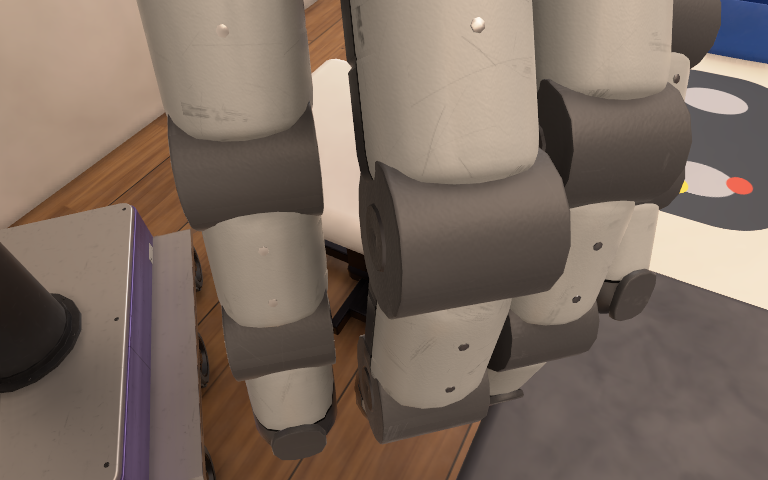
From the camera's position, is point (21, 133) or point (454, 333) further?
point (21, 133)

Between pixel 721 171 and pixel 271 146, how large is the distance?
1.758 m

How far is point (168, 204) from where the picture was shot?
1566 mm

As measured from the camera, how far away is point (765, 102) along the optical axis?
1723 millimetres

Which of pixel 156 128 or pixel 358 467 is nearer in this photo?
pixel 358 467

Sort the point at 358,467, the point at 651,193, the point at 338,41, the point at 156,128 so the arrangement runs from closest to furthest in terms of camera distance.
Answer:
1. the point at 651,193
2. the point at 358,467
3. the point at 156,128
4. the point at 338,41

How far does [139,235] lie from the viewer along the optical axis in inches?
44.80

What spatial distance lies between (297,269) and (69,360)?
98.1 cm

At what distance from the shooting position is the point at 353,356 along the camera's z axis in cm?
118.9

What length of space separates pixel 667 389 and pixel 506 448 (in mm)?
119

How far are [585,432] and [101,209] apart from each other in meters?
1.149

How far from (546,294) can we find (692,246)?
4.734ft

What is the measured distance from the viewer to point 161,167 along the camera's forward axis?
5.538 ft

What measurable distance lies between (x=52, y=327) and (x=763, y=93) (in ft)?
7.219

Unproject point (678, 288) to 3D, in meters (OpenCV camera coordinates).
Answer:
(0.229, 0.038, 0.392)

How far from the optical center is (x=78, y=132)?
1630 mm

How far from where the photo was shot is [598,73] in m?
0.087

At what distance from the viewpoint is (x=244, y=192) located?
0.099 m

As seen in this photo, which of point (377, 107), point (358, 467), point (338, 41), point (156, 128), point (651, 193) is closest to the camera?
point (377, 107)

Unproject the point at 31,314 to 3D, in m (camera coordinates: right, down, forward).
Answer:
(-0.589, 0.125, 0.842)

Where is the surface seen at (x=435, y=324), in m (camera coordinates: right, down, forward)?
(0.009, 0.015, 0.087)

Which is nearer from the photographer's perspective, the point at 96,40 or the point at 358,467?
the point at 358,467

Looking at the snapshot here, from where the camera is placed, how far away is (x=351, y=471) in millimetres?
1019
